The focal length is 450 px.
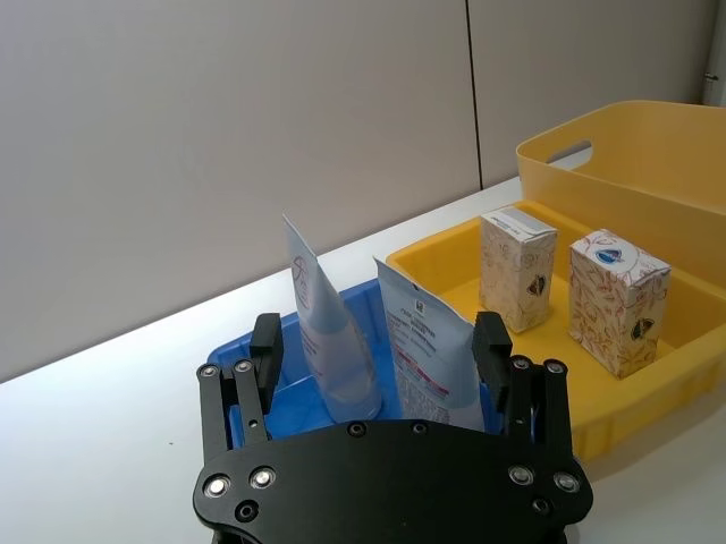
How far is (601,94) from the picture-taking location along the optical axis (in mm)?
657

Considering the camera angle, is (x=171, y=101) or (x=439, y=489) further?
(x=171, y=101)

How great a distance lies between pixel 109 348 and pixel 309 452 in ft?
1.580

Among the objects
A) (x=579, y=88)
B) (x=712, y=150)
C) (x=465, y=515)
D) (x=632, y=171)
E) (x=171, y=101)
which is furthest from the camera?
(x=579, y=88)

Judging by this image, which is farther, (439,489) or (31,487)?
(31,487)

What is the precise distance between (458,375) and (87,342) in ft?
1.521

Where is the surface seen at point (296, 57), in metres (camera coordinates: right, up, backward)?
(-0.064, 0.215, -0.442)

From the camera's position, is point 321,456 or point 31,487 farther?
point 31,487

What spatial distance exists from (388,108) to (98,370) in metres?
0.435

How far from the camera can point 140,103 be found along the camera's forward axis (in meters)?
0.403

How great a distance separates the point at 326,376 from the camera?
32.4cm

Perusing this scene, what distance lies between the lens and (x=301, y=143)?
49.1cm

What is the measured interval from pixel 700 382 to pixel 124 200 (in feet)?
1.678

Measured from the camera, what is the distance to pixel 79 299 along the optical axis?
1.539 ft

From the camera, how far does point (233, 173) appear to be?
0.476 metres

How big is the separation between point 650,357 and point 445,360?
0.760 ft

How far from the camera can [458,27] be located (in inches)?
19.70

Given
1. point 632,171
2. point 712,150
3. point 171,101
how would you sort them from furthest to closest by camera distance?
point 632,171 > point 712,150 > point 171,101

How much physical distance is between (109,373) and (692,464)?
523mm

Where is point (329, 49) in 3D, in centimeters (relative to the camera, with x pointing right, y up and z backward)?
(-3.2, 22.8, -45.2)

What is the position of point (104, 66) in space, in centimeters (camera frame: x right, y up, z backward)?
(-21.9, 17.7, -37.8)

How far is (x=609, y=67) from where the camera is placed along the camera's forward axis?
0.636m

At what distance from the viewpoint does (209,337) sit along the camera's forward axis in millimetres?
499
